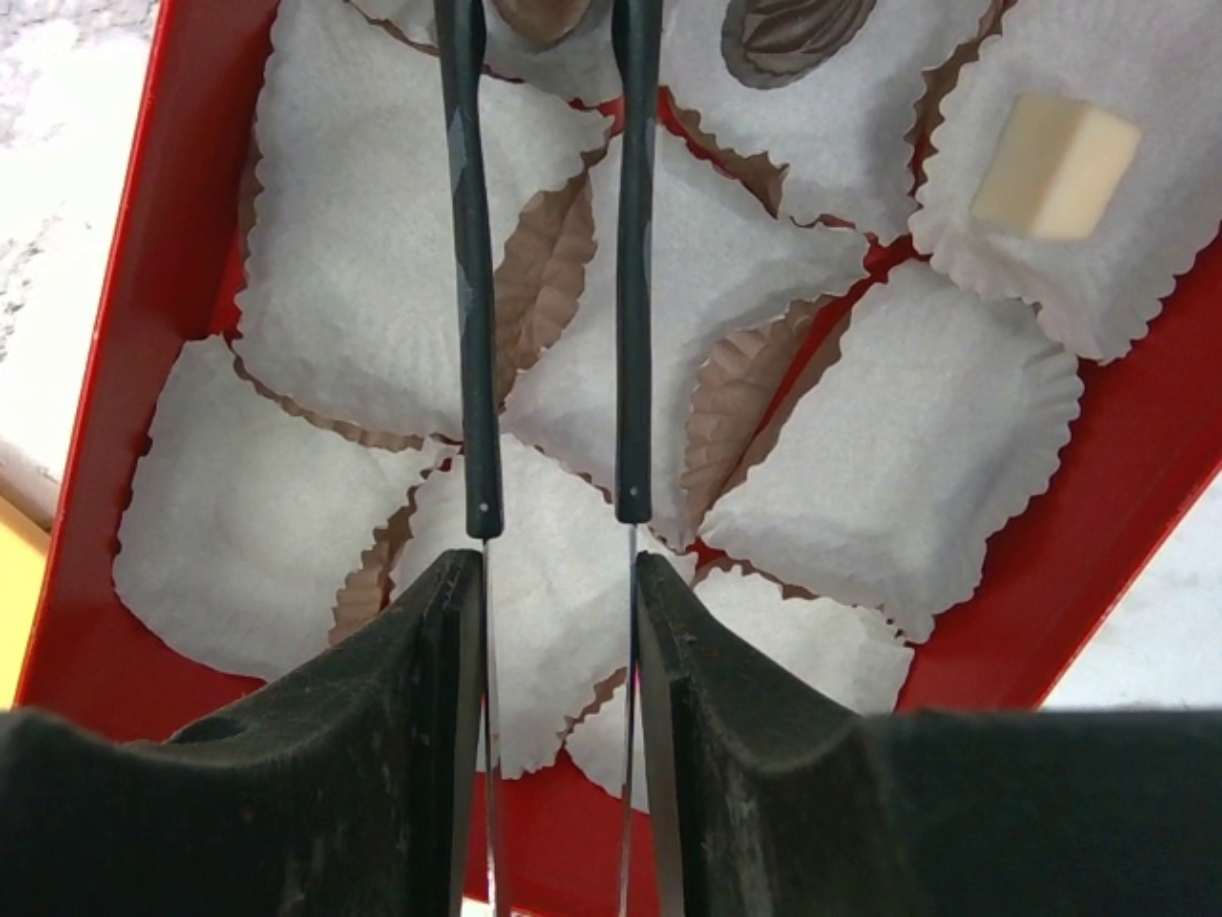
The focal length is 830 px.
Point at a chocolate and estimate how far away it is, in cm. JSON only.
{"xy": [772, 48], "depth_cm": 16.6}
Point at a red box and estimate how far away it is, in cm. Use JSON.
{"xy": [1177, 400], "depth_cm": 16.8}
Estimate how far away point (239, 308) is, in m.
0.193
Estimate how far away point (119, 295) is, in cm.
14.0
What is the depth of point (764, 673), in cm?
9.0
